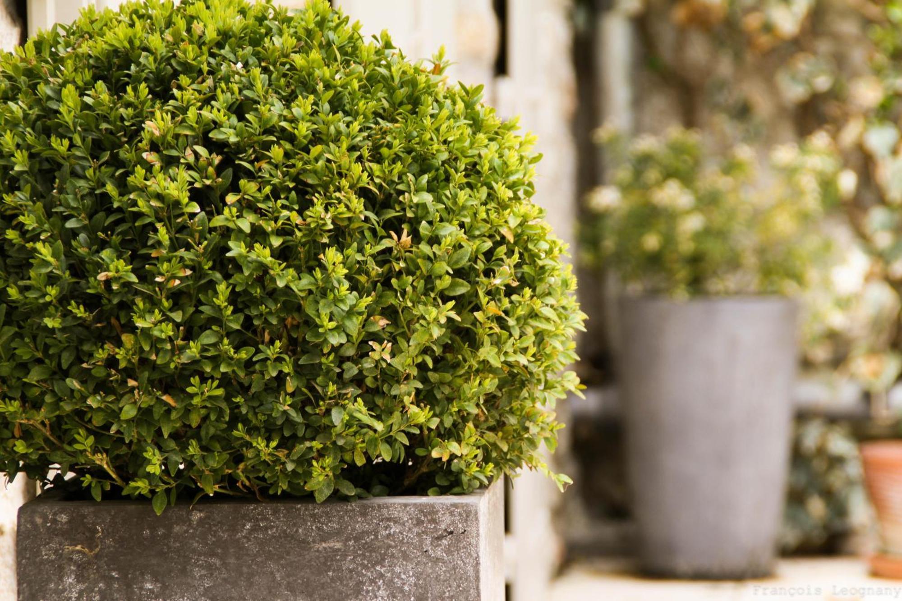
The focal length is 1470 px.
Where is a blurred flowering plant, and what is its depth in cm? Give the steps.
Position in the image: (711, 215)
Opposite edges: (594, 220), (847, 193)
Apparent size = sqrt((847 - 594)**2 + (220 - 193)**2) = 254 px
Physical size ~ 44.4 cm
Depth = focal length * physical size / apparent size = 1470 * 44.4 / 254 = 257.0 cm
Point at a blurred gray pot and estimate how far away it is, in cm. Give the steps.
Position in the image: (709, 429)
Opposite edges: (706, 575), (709, 300)
Apparent size = sqrt((709 - 706)**2 + (575 - 300)**2) = 275 px
Physical size ~ 47.2 cm
Depth = focal length * physical size / apparent size = 1470 * 47.2 / 275 = 252.3 cm
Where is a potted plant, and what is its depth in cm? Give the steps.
Position in the image: (708, 338)
Opposite edges: (697, 136), (704, 576)
Apparent size = sqrt((704 - 697)**2 + (576 - 136)**2) = 440 px
Physical size ~ 75.9 cm
Depth = focal length * physical size / apparent size = 1470 * 75.9 / 440 = 253.6 cm
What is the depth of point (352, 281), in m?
1.46
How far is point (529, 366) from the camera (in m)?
1.51
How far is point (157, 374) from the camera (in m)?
1.44
